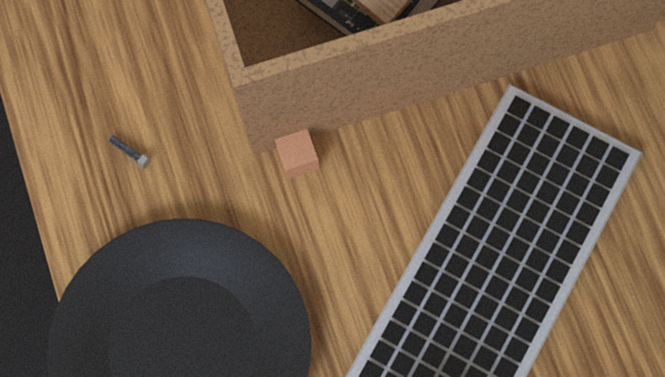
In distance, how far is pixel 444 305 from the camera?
0.902 m

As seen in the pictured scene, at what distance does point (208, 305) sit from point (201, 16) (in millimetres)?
268

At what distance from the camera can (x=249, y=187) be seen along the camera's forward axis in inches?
37.39

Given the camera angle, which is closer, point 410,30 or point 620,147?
point 410,30

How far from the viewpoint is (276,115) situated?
0.880 m

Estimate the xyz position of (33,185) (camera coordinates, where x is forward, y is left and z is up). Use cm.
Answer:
(95.4, 26.5, 0.2)

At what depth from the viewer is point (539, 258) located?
911 mm

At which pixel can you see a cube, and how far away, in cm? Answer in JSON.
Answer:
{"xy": [297, 153], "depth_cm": 92.6}

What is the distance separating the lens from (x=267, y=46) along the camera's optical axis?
981 mm

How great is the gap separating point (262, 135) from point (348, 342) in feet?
0.621

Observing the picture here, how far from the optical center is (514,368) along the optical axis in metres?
0.887

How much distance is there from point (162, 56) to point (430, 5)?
0.250 metres

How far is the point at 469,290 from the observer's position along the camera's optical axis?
35.61 inches

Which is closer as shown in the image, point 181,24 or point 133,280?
point 133,280

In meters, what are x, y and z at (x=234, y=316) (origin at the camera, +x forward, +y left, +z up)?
(0.915, 0.084, -0.109)

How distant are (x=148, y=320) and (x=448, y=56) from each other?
0.335 m

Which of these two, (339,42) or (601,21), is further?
(601,21)

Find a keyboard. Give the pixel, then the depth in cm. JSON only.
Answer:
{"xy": [501, 247], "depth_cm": 91.4}

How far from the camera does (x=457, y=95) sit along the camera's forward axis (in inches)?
38.14
